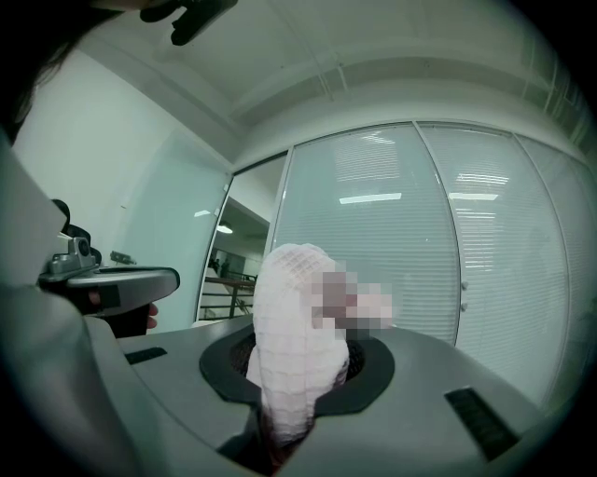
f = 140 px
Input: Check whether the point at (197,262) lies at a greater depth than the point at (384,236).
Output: Yes.
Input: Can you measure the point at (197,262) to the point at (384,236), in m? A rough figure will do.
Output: Roughly 1.6 m.
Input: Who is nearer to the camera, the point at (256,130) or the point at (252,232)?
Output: The point at (256,130).
